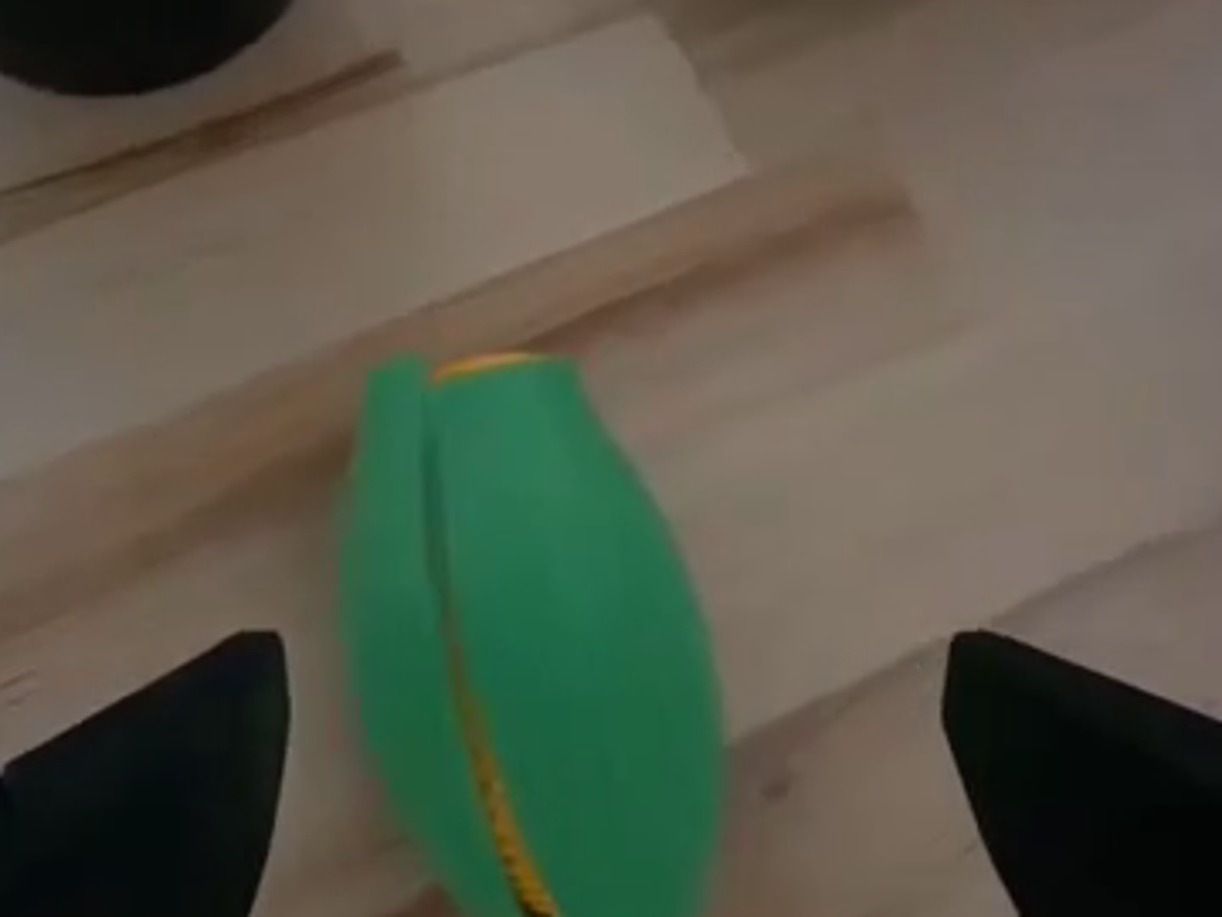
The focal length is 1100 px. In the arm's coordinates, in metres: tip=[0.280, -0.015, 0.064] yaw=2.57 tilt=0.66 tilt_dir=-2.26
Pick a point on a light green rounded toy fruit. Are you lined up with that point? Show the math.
Light green rounded toy fruit: pixel (534, 684)
Where the gripper would land if lowered straight down: (579, 730)
Gap right in the image ≈ -0.006 m
Gap up in the image ≈ 0.006 m
Image right, in the arm's axes = (cos(yaw), sin(yaw)) = (cos(2.57), sin(2.57)) = (-0.841, 0.541)
Image up, in the arm's axes = (-sin(yaw), cos(yaw)) = (-0.541, -0.841)
Move = gap right × image right + gap up × image up = -0.006 × (-0.841, 0.541) + 0.006 × (-0.541, -0.841) = (0.002, -0.008) m
Target = tip + move = (0.280, -0.015) + (0.002, -0.008) = (0.282, -0.023) m
Length of the move = √(0.002² + (-0.008)²) = 0.008 m
Lined up (within 0.02 m)? 0.008 < 0.02, so yes
